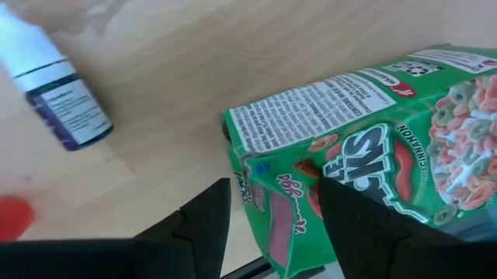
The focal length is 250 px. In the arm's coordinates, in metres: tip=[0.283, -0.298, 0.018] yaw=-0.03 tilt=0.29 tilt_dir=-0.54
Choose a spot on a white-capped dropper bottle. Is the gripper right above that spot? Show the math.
White-capped dropper bottle: at (42, 72)
Spot straight below the gripper: (273, 185)
Gap right in the picture ≈ -0.077 m
Gap up in the picture ≈ 0.051 m
Picture right, in the arm's axes = (cos(yaw), sin(yaw)) = (cos(-0.03), sin(-0.03)) = (1.000, -0.030)
Picture up, in the arm's axes = (-sin(yaw), cos(yaw)) = (0.030, 1.000)
Move = gap right × picture right + gap up × picture up = -0.077 × (1.000, -0.030) + 0.051 × (0.030, 1.000) = (-0.075, 0.053) m
Goal = tip + move = (0.283, -0.298) + (-0.075, 0.053) = (0.208, -0.245) m
Length of the move = √((-0.075)² + 0.053²) = 0.092 m
Lined up (within 0.02 m)? 0.092 ≥ 0.02, so no
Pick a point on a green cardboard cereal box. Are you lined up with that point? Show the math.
Green cardboard cereal box: at (385, 128)
Spot straight below the gripper: (273, 185)
Gap right in the picture ≈ 0.032 m
Gap up in the picture ≈ 0.032 m
Picture right, in the arm's axes = (cos(yaw), sin(yaw)) = (cos(-0.03), sin(-0.03)) = (1.000, -0.030)
Picture up, in the arm's axes = (-sin(yaw), cos(yaw)) = (0.030, 1.000)
Move = gap right × picture right + gap up × picture up = 0.032 × (1.000, -0.030) + 0.032 × (0.030, 1.000) = (0.033, 0.031) m
Goal = tip + move = (0.283, -0.298) + (0.033, 0.031) = (0.316, -0.267) m
Length of the move = √(0.033² + 0.031²) = 0.045 m
Lined up (within 0.02 m)? 0.045 ≥ 0.02, so no
